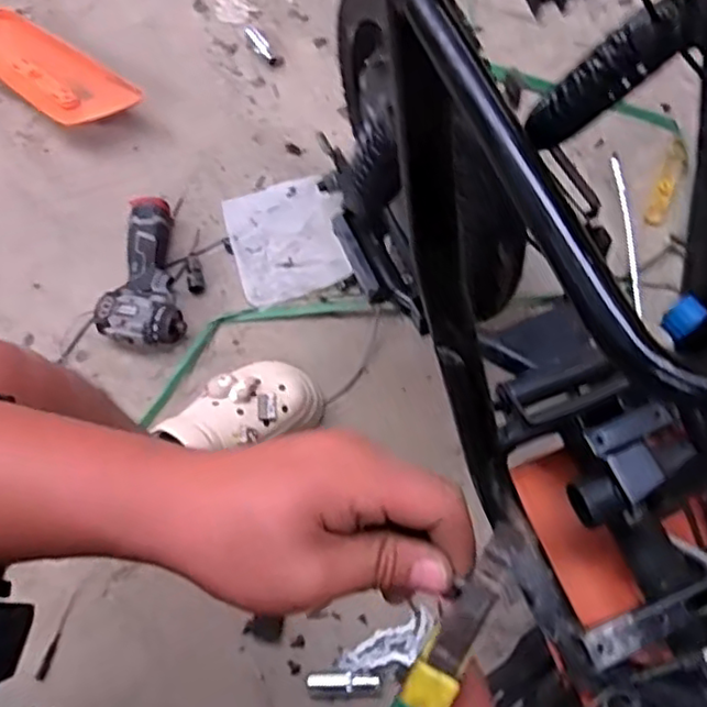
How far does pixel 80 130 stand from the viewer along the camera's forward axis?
1.080m

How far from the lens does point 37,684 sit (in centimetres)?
83.6

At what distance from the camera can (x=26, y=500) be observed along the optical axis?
0.284 m

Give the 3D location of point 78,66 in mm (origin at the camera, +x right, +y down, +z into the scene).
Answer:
(-436, -456, 1096)

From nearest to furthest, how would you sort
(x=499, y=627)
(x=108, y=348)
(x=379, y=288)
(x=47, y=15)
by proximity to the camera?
(x=379, y=288) < (x=499, y=627) < (x=108, y=348) < (x=47, y=15)

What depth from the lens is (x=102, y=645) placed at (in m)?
0.852

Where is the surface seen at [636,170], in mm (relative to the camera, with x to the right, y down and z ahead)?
(428, -277, 1040)

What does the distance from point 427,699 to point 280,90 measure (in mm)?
1012

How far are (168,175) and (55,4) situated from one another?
17.88 inches

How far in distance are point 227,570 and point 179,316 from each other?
0.709 metres

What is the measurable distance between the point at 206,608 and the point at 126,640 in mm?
98

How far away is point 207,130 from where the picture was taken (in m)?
1.095

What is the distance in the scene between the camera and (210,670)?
836mm

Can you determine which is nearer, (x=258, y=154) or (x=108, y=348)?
(x=108, y=348)

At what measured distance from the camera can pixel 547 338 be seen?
0.628 metres

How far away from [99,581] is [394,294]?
525 mm

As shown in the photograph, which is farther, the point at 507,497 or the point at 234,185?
the point at 234,185

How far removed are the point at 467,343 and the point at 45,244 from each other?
76.5cm

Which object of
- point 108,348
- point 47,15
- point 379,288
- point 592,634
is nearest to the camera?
point 592,634

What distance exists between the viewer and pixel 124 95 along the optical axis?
1036mm

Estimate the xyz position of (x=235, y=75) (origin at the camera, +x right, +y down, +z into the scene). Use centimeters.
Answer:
(-19.4, -46.1, 113.9)

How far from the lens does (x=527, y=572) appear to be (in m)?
0.567

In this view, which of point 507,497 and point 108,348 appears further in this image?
point 108,348
